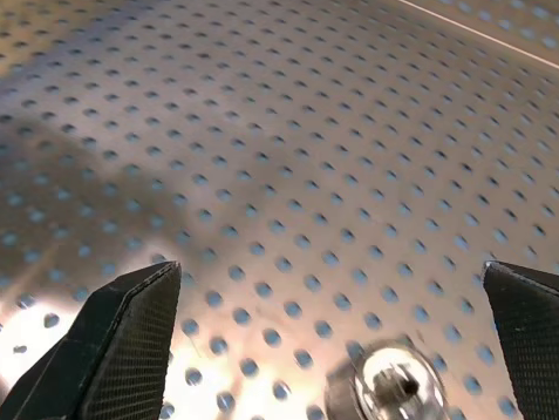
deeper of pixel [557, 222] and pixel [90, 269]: Pixel [557, 222].
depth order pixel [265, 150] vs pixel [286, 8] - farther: Pixel [286, 8].
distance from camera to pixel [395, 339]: 19cm.
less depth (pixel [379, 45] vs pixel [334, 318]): Pixel [334, 318].
